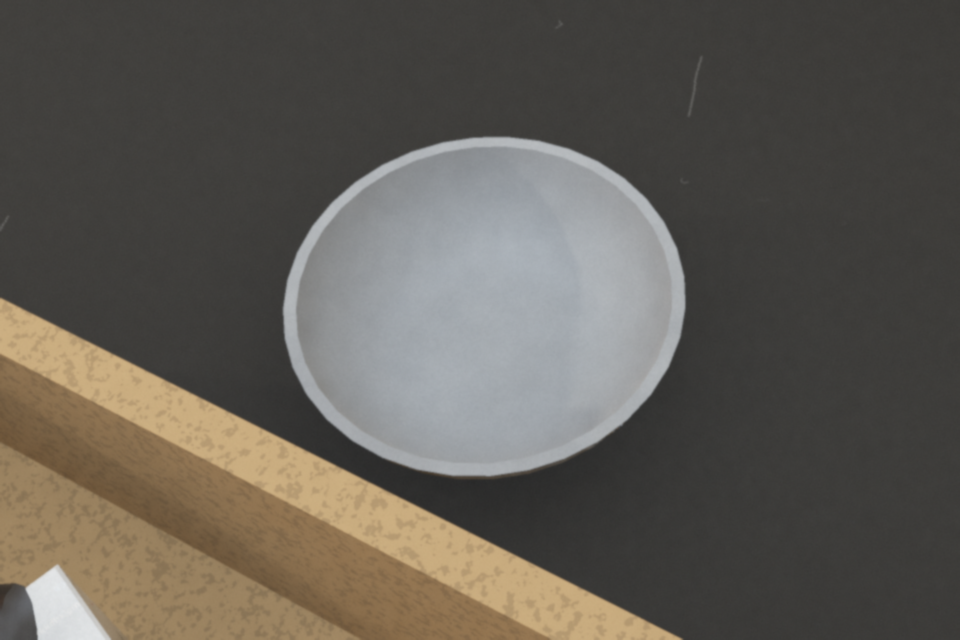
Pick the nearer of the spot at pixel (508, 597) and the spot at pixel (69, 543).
Looks like the spot at pixel (508, 597).
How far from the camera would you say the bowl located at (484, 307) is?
Approximately 340 mm.
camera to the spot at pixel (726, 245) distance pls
The depth is 349 mm.
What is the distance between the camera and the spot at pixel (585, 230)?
Its depth is about 339 mm.
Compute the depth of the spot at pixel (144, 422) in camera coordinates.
The spot at pixel (144, 422) sits about 248 mm away.
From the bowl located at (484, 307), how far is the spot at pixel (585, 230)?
My estimate is 32 mm.
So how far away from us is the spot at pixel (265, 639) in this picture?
Approximately 299 mm.
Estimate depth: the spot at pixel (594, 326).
333 mm or so.
